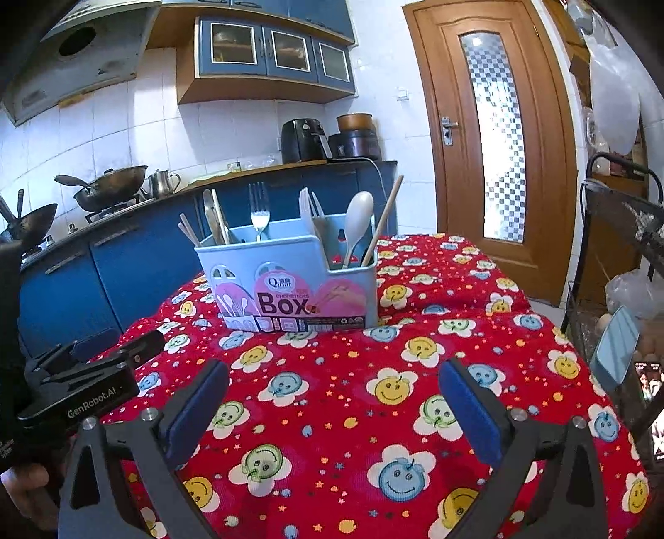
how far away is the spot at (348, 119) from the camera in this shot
130.9 cm

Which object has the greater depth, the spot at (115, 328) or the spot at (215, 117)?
the spot at (215, 117)

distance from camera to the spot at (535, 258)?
110.8 cm

